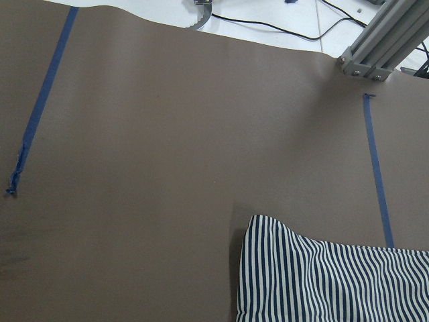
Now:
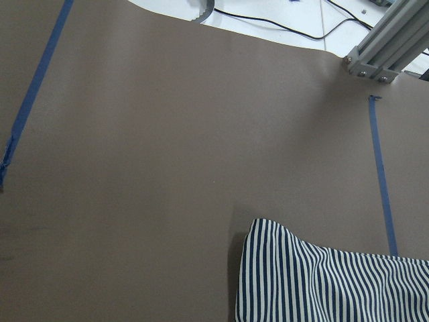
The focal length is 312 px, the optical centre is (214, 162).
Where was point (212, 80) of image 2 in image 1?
[210, 84]
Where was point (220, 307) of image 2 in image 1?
[223, 300]
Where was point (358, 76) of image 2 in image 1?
[353, 76]
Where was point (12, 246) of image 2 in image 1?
[27, 247]
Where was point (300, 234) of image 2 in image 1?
[298, 229]
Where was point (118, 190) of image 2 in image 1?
[124, 192]
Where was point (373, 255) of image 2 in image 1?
[369, 247]
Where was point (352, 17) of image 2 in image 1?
[347, 16]
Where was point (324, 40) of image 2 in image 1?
[320, 40]
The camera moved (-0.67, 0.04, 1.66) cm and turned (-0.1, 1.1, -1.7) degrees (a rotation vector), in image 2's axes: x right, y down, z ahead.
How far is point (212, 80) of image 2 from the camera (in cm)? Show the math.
Same point in image 1: (210, 84)
Lens distortion: small
Without the rotation = (210, 84) rotated by (0.1, -1.1, 1.7) degrees = (206, 83)
Shift in x = 206 − 212 = -6 px, too small to triangulate
Depth ≈ 37.0 cm
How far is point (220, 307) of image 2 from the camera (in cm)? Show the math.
Same point in image 1: (223, 300)
Lens distortion: small
Without the rotation = (223, 300) rotated by (0.1, -1.1, 1.7) degrees = (213, 299)
Shift in y = 299 − 307 = -8 px, too small to triangulate
Depth ≈ 27.4 cm
